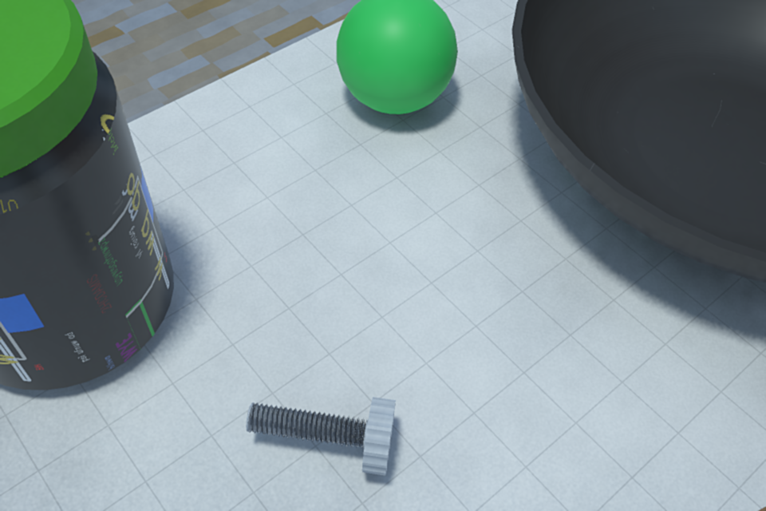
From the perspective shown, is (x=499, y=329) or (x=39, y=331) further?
(x=499, y=329)

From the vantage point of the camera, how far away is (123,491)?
20.0cm

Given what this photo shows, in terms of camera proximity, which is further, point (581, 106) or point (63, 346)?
point (581, 106)

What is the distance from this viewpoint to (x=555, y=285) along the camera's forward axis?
0.797 ft

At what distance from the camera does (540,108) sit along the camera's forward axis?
0.749 ft

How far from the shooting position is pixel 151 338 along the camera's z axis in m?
0.227

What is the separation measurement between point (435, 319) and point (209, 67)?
55.84 inches

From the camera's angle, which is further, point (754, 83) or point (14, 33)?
point (754, 83)

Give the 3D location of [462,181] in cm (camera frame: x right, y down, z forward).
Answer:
(2.7, -2.5, 26.7)

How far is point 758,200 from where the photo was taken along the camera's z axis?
26.1 cm

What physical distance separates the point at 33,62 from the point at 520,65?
0.143 m

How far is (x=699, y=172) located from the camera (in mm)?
268

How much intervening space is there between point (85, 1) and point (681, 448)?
5.646ft

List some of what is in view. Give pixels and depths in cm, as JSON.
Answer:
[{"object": "bolt", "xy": [332, 429], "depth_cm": 19.9}]

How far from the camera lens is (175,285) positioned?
0.780ft

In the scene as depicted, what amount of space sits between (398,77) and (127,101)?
134.1 cm

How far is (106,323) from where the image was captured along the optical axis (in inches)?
7.82

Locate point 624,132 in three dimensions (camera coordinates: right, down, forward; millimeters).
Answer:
(86, -44, 278)
